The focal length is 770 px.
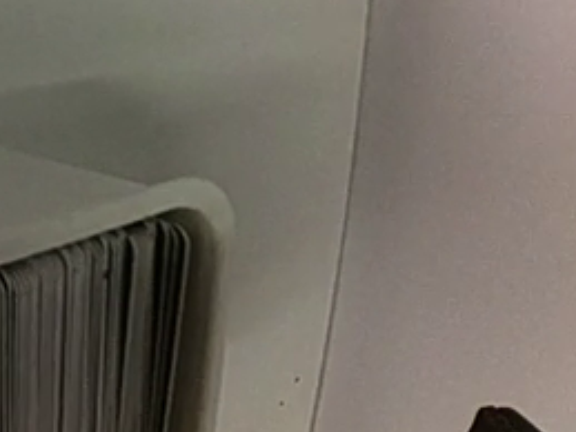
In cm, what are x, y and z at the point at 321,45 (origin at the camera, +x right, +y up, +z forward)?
(1.2, 5.7, 25.6)

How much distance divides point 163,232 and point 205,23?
99 millimetres

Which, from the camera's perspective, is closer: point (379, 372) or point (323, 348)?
point (323, 348)

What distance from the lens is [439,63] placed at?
0.30 metres

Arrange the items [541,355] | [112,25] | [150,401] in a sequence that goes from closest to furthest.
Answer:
[150,401] < [112,25] < [541,355]

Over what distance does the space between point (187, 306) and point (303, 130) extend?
5.44 inches

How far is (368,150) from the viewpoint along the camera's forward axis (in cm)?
32.6

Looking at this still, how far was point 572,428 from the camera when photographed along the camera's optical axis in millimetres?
302

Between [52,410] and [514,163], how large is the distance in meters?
0.22

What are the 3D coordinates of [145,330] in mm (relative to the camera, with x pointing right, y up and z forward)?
(-23, -19, 126)

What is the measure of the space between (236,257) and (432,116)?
0.11 metres

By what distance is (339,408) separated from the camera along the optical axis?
373 millimetres

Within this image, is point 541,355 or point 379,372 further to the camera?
point 379,372

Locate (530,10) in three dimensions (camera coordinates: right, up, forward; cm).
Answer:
(9.2, 7.2, 26.8)

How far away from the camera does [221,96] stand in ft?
0.72

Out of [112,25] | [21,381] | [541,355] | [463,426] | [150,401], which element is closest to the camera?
[21,381]

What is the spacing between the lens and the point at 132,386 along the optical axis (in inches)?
5.07

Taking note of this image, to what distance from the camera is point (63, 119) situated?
0.566 ft

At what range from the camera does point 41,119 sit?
167 millimetres

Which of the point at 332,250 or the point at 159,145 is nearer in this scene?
the point at 159,145

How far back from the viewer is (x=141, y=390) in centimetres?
13.1

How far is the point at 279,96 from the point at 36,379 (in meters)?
0.15

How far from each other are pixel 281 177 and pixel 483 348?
0.13m
